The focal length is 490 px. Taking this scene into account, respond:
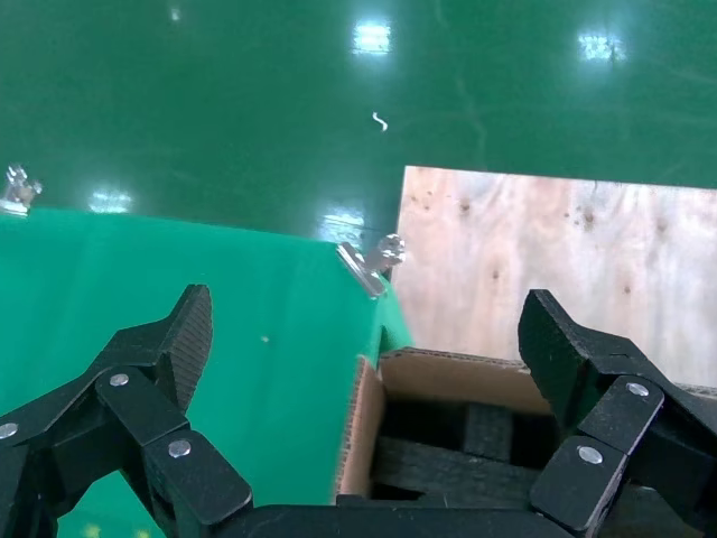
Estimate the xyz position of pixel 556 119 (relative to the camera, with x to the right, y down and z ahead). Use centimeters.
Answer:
(22.7, -17.2, 57.2)

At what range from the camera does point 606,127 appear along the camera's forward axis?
56.4 cm

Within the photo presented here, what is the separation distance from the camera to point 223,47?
25.98 inches

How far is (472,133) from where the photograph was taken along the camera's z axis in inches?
22.98

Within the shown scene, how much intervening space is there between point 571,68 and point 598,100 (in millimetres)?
54

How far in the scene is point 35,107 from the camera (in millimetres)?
676

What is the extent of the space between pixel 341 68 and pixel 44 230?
1.376 ft

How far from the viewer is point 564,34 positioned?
61.4 centimetres

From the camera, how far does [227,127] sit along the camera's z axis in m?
0.62

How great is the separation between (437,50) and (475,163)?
164 mm

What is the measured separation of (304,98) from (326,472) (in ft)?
1.46

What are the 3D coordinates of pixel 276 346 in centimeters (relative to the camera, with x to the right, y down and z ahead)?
(-8.6, 8.1, 50.5)

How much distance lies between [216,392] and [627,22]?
0.66 meters

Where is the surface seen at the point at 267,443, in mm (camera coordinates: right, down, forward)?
(-91, 173, 480)

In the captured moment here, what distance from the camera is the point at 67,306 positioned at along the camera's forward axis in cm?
54.2

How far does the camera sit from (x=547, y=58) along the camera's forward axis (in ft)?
1.98

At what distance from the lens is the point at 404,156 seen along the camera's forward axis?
1.927 feet

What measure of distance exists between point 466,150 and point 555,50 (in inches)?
6.81
